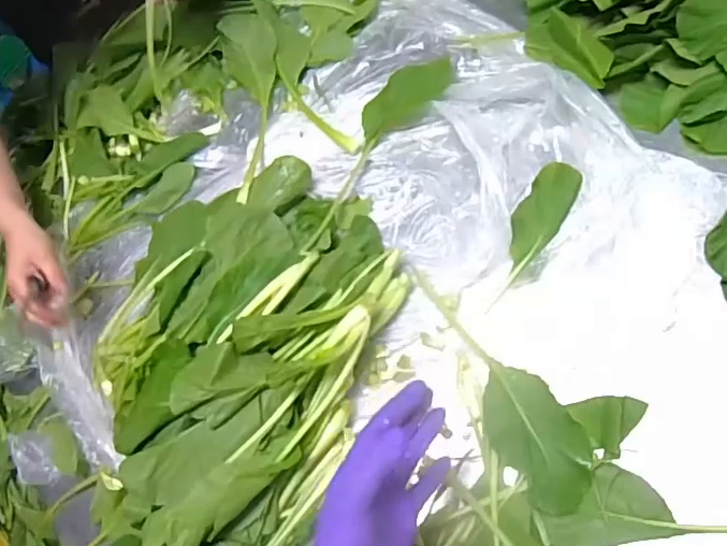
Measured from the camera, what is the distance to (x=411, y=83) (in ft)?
2.286

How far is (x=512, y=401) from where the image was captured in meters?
0.541

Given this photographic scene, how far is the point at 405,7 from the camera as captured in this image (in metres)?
0.743

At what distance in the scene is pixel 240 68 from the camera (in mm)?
765

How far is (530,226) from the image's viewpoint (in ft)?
1.973

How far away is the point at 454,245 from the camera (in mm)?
638

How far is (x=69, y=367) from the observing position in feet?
2.358

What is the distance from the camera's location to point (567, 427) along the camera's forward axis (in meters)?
0.525

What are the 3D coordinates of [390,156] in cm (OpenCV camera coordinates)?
(2.6, -12.3, 69.1)

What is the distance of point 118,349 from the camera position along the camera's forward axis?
25.32 inches

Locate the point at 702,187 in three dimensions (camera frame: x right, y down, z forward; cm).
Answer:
(32.1, -9.8, 58.4)

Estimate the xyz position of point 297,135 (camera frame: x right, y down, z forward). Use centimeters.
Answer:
(-7.5, -15.3, 72.2)
